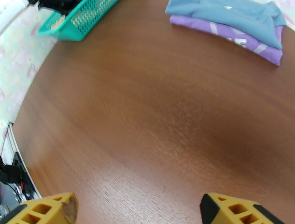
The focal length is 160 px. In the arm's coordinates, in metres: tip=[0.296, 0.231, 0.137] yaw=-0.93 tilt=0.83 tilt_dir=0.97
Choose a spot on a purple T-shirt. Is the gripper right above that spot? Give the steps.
Purple T-shirt: at (225, 34)
Spot straight below the gripper: (175, 181)
Offset right in the picture ≈ 0.122 m
Offset up in the picture ≈ 0.239 m
Picture right, in the arm's axes = (cos(yaw), sin(yaw)) = (cos(-0.93), sin(-0.93)) = (0.598, -0.802)
Picture up, in the arm's axes = (-sin(yaw), cos(yaw)) = (0.802, 0.598)
Move = offset right × picture right + offset up × picture up = 0.122 × (0.598, -0.802) + 0.239 × (0.802, 0.598) = (0.265, 0.045) m
New position = tip + move = (0.296, 0.231) + (0.265, 0.045) = (0.561, 0.276) m
Distance to move = √(0.265² + 0.045²) = 0.269 m
Lined up (within 0.02 m)? 0.269 ≥ 0.02, so no
